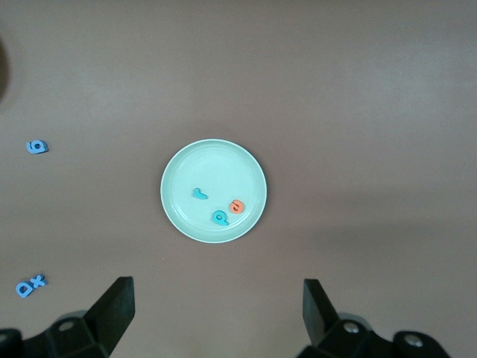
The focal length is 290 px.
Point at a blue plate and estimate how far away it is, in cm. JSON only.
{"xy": [212, 173], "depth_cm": 55.5}
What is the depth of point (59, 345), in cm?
9.6
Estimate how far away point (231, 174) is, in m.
0.555
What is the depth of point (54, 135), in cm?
55.1
